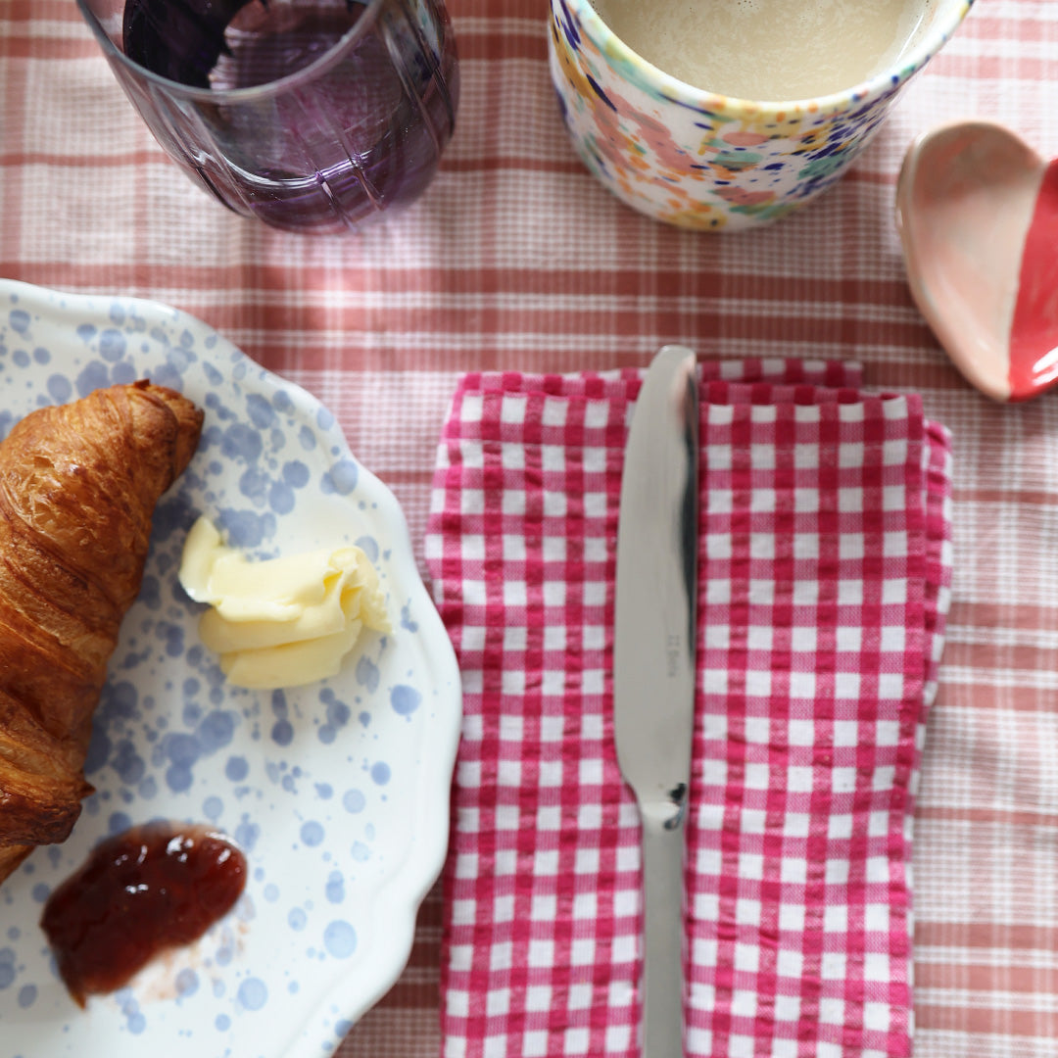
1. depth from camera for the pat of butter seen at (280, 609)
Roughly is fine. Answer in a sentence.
The pat of butter seen at (280, 609) is at a depth of 13 in.
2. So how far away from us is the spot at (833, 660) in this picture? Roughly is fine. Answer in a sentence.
The photo places the spot at (833, 660) at a depth of 14 in.
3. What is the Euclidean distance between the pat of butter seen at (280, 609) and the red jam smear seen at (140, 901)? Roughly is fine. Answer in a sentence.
In the real scene, the pat of butter seen at (280, 609) and the red jam smear seen at (140, 901) are separated by 3 in, point to point.
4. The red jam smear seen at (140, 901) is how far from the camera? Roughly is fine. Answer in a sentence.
Relative to the camera, the red jam smear seen at (140, 901) sits at a depth of 14 in.
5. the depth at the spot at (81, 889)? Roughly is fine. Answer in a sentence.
Relative to the camera, the spot at (81, 889) sits at a depth of 14 in.
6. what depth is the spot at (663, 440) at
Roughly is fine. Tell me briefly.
The depth of the spot at (663, 440) is 14 in.
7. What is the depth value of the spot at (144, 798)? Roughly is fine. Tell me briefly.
The depth of the spot at (144, 798) is 14 in.
